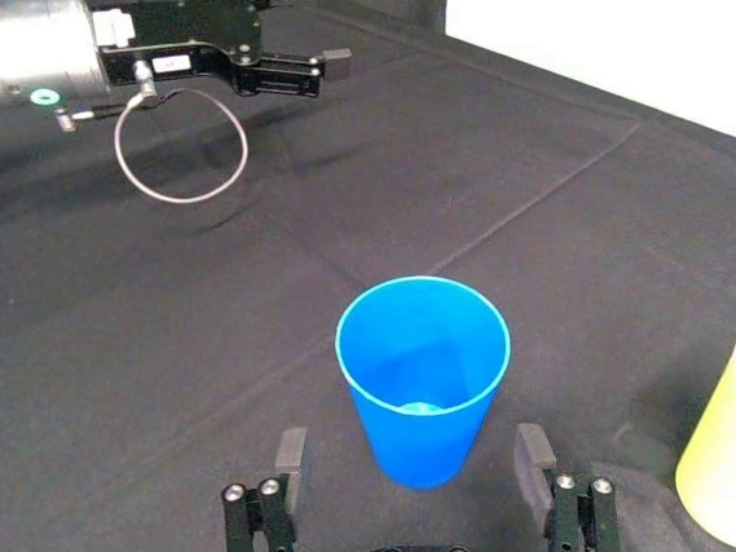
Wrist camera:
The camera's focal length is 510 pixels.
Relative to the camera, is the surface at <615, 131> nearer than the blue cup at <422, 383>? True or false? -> False
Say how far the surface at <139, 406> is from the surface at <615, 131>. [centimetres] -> 43 cm
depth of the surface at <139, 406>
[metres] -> 0.27 m
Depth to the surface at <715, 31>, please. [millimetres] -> 625 mm
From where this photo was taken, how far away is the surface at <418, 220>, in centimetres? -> 37 cm
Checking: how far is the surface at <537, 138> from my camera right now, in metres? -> 0.44 m
